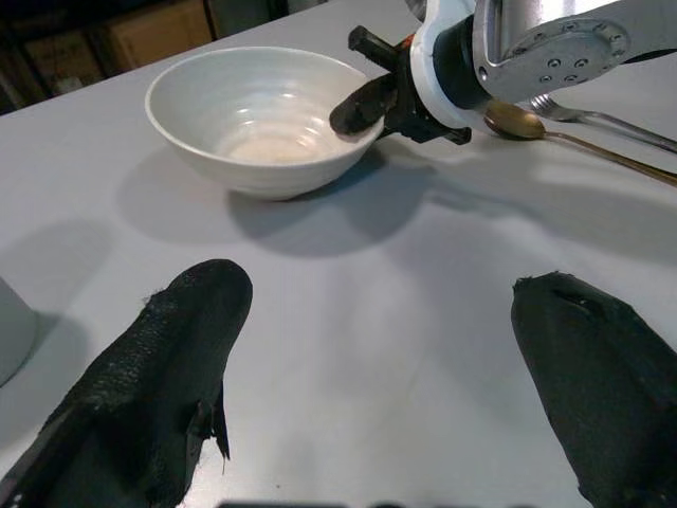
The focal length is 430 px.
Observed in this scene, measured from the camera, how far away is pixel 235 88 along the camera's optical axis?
0.361 m

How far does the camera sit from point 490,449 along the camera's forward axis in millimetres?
193

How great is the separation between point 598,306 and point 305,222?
247 millimetres

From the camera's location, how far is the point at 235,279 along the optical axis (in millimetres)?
89

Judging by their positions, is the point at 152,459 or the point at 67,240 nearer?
the point at 152,459

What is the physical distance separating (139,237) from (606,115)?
16.22 inches

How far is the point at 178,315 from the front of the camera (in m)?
0.071

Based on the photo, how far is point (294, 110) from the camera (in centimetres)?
37.3

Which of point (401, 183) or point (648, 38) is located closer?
point (648, 38)

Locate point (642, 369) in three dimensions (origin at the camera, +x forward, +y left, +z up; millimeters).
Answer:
(63, -45, -17)

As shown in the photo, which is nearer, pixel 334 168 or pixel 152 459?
pixel 152 459

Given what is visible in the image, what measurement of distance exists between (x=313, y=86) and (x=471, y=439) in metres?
0.295

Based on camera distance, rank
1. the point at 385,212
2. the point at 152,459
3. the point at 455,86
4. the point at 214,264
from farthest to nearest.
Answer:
the point at 385,212, the point at 455,86, the point at 214,264, the point at 152,459

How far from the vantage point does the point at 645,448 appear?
0.205 ft

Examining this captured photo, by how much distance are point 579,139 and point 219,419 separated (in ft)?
1.260

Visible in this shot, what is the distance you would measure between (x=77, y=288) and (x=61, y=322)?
0.088 feet

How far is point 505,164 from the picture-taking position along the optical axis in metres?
0.344

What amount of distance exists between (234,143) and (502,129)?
0.234m

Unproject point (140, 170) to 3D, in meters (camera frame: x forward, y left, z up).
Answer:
(0.370, 0.172, 0.070)

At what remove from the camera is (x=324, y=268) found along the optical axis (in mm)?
278

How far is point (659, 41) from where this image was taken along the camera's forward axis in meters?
0.192

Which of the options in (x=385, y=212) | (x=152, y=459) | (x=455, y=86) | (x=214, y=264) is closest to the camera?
(x=152, y=459)

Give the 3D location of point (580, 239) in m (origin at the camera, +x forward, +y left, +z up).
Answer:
(0.282, -0.157, 0.008)
